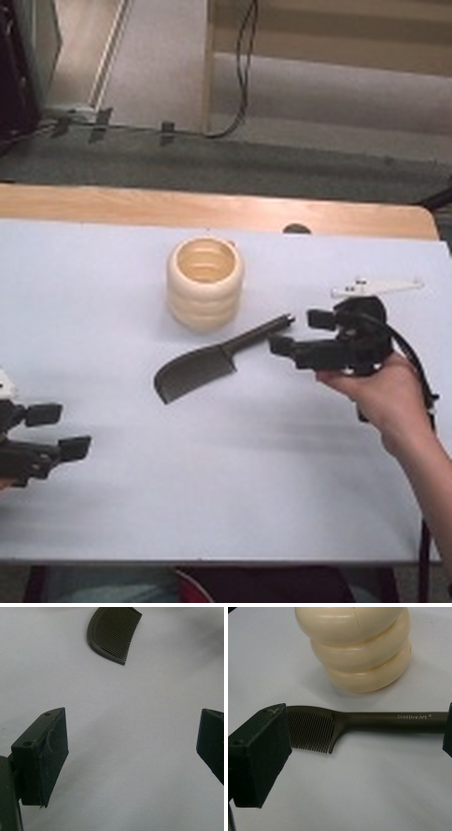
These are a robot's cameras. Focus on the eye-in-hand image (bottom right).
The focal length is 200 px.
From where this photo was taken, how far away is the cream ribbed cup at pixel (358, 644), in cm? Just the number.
17.5
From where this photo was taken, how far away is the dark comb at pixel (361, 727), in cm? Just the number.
19.5
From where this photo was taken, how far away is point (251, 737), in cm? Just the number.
7.4
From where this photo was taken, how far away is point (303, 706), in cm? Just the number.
23.5
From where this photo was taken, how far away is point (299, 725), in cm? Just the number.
22.4
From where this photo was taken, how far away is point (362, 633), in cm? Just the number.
16.1
